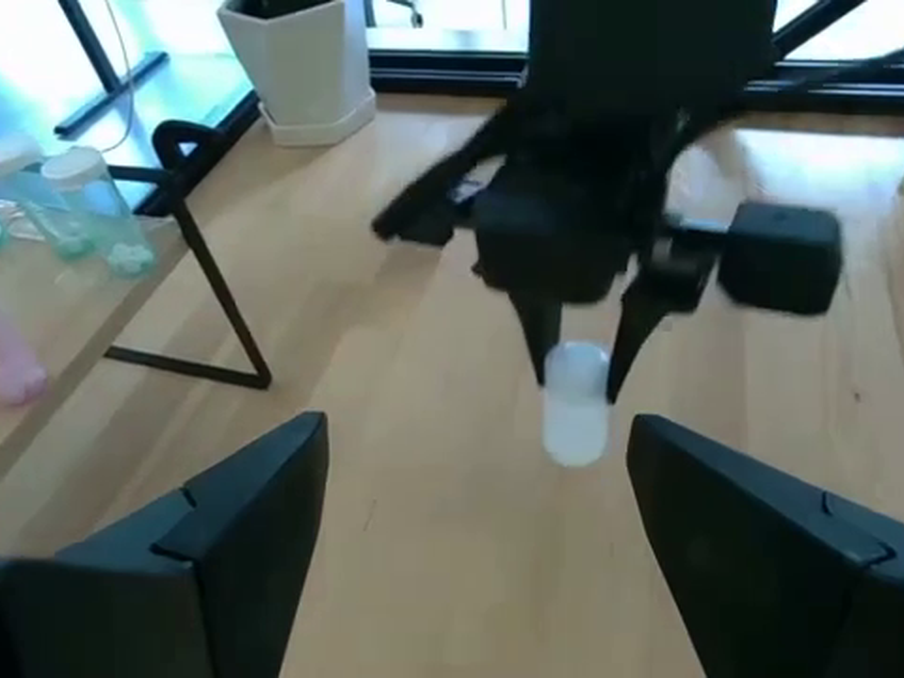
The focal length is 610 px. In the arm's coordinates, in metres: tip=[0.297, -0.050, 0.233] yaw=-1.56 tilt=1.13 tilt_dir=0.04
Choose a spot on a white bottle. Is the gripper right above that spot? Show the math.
White bottle: at (575, 400)
Spot straight below the gripper: below the picture
Error right in the picture ≈ 0.056 m
Error up in the picture ≈ 0.134 m
Picture right, in the arm's axes = (cos(yaw), sin(yaw)) = (cos(-1.56), sin(-1.56)) = (0.011, -1.000)
Picture up, in the arm's axes = (-sin(yaw), cos(yaw)) = (1.000, 0.011)
Move = error right · picture right + error up · picture up = 0.056 · (0.011, -1.000) + 0.134 · (1.000, 0.011) = (0.135, -0.055) m
New position = tip + move = (0.297, -0.050) + (0.135, -0.055) = (0.432, -0.105) m
Distance to move = √(0.135² + (-0.055)²) = 0.146 m
Lined up (within 0.02 m)? 0.146 ≥ 0.02, so no
